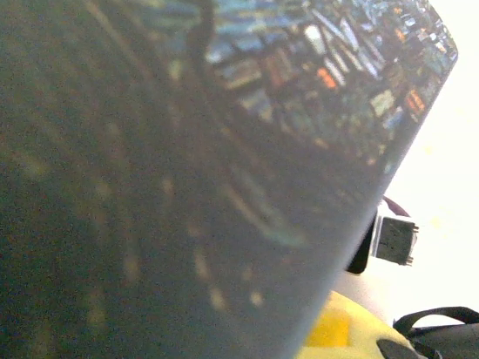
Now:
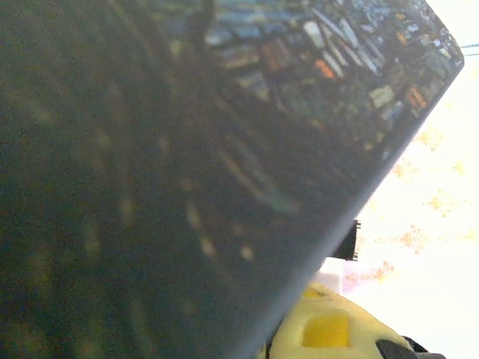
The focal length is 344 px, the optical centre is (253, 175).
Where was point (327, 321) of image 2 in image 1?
moved
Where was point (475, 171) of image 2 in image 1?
out of view
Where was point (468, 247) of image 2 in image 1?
out of view
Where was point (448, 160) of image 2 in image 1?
out of view
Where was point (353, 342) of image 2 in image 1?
on the gripper
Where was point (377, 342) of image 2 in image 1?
on the gripper
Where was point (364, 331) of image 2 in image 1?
on the gripper
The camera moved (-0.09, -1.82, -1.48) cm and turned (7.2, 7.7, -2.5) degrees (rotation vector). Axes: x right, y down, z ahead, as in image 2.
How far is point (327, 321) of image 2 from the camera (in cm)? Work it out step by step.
In image 1: it moved, so can't triangulate
Depth ≈ 7.1 cm
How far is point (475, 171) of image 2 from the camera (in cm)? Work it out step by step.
In image 1: out of view, so can't triangulate
Depth ≈ 69.5 cm
